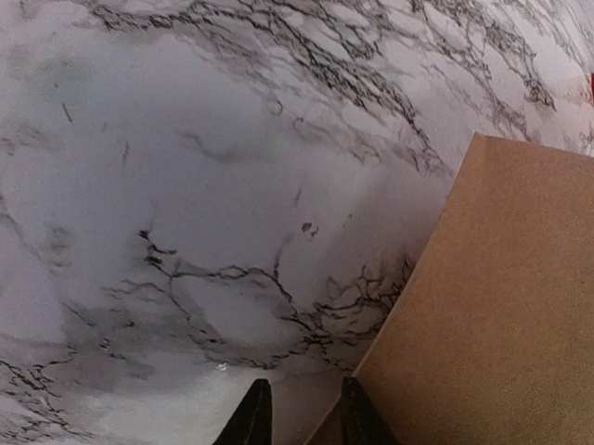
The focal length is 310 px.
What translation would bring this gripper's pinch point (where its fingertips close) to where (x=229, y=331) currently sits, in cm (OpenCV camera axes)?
(-3.0, -1.2, 2.5)

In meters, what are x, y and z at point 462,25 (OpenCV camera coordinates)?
(0.106, -0.134, 0.159)

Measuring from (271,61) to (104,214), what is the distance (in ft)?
0.288

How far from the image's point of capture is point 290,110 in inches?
4.74

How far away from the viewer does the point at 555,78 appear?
21.8 cm

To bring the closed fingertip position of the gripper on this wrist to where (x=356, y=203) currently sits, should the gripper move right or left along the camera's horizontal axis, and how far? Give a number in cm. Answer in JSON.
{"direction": "right", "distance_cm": 2.3}

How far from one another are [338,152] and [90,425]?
16.3 cm

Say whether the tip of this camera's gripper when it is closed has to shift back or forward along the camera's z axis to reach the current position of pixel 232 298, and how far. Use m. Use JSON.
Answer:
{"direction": "forward", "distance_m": 0.025}

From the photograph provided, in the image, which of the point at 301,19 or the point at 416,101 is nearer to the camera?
the point at 301,19

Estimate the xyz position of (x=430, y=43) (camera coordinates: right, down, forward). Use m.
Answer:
(0.073, -0.106, 0.148)

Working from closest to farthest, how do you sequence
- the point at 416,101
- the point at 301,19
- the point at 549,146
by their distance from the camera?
the point at 301,19 < the point at 416,101 < the point at 549,146

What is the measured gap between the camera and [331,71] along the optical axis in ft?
0.413

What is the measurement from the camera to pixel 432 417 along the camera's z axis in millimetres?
74

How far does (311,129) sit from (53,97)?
10.5 centimetres

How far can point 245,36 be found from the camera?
11.1cm

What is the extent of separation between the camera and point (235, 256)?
11.7 cm

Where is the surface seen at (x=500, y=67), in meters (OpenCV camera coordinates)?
(0.144, -0.117, 0.176)

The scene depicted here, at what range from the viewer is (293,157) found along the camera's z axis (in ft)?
0.403

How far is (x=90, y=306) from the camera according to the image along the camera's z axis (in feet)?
0.316

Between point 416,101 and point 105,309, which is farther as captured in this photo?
point 416,101

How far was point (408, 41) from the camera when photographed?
5.58 inches

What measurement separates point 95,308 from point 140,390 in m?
0.039

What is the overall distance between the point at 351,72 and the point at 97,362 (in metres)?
0.164

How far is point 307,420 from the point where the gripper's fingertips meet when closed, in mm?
60

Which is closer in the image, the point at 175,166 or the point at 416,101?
the point at 175,166

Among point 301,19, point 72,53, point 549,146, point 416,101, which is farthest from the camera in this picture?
point 549,146
